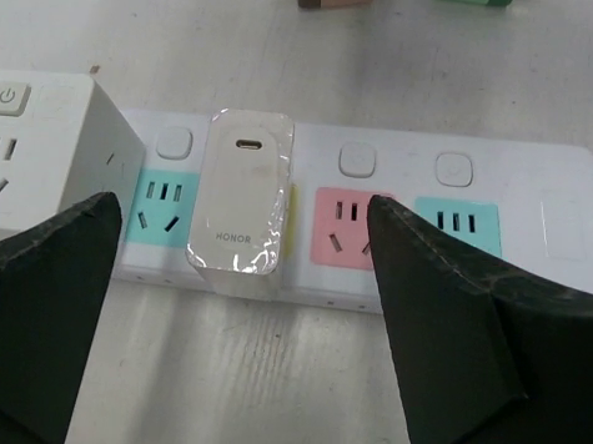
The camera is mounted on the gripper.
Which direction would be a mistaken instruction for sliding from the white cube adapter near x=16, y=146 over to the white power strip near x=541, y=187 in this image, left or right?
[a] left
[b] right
a
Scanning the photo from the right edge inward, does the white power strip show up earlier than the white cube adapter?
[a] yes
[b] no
a
